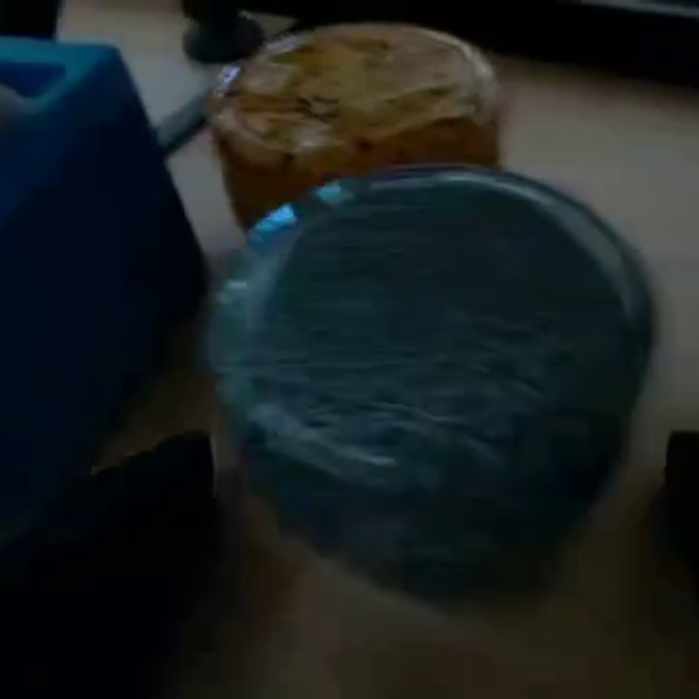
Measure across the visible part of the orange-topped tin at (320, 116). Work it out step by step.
Actual size: about 5.8 cm
Endpoints: (215, 143), (496, 73)
Size in the image = sqrt((496 - 215)^2 + (143 - 73)^2) = 290 px
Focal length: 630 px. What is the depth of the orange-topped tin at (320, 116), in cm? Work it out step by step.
Depth = focal length * actual size / size in the image = 630 * 5.8 / 290 = 12.6 cm
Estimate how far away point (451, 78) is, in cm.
12.5
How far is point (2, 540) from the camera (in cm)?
6.7
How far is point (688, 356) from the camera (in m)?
0.130
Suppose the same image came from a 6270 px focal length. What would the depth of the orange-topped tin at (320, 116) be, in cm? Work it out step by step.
Depth = focal length * actual size / size in the image = 6270 * 5.8 / 290 = 125.4 cm
